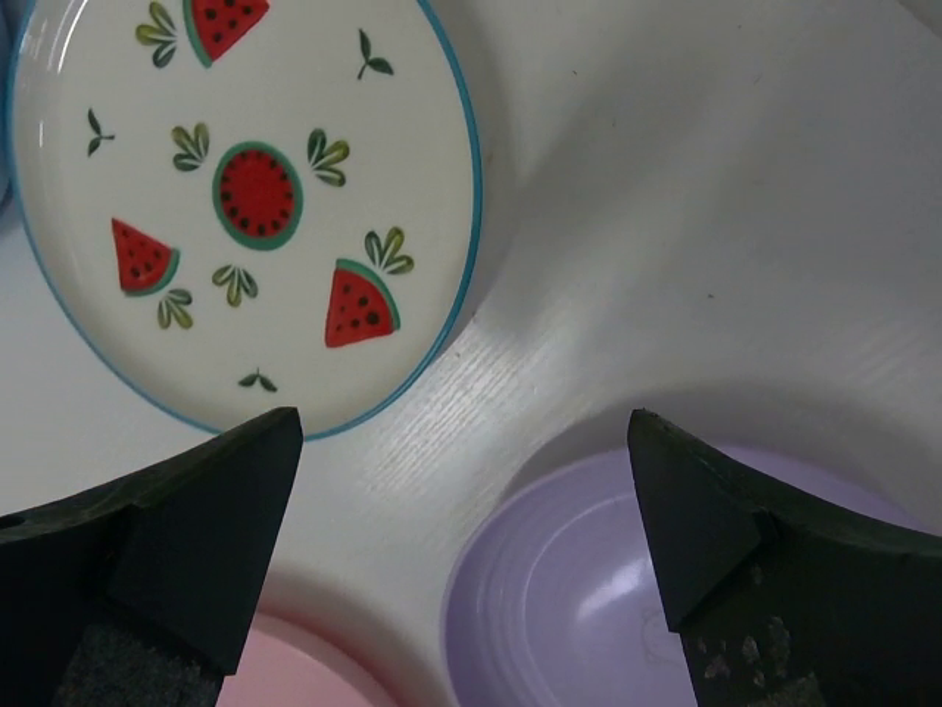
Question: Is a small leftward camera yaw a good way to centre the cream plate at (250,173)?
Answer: Yes

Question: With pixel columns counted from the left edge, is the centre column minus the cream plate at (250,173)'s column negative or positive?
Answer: Positive

